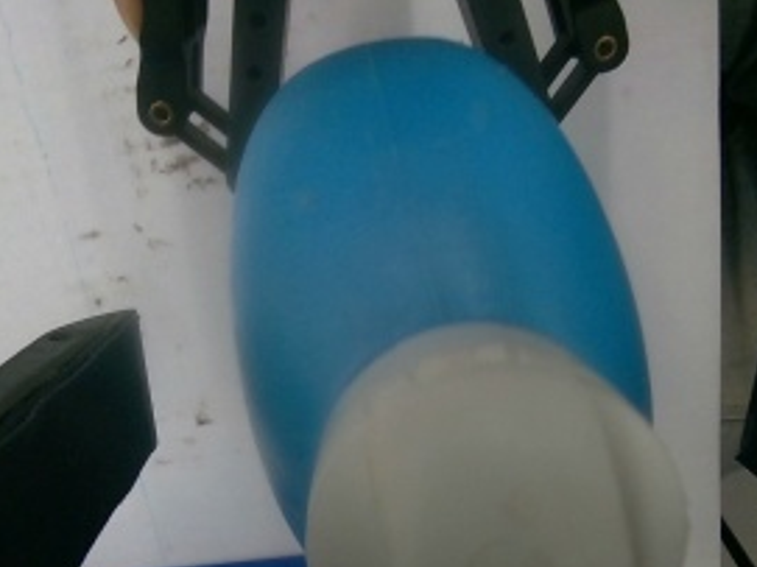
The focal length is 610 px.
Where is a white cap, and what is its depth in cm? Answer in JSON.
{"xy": [498, 526], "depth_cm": 4.8}
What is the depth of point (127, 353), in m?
0.108
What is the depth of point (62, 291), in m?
0.285
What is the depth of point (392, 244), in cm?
6.1
